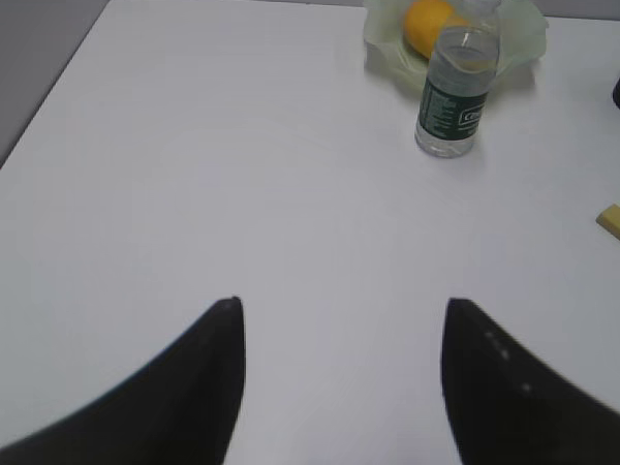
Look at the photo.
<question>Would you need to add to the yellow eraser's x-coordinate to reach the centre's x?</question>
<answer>no</answer>
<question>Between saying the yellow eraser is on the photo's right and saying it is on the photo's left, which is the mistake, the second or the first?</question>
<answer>the second</answer>
